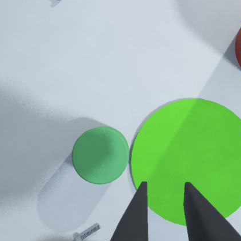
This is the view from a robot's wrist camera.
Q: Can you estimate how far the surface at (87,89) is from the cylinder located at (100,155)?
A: about 6.0 cm
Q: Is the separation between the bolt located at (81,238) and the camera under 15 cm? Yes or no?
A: no
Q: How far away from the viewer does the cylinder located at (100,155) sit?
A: about 20.2 cm
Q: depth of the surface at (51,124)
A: about 23.5 cm
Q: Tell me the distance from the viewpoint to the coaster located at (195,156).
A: about 22.6 cm
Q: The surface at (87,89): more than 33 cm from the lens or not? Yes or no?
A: no
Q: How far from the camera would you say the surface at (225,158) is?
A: about 22.6 cm
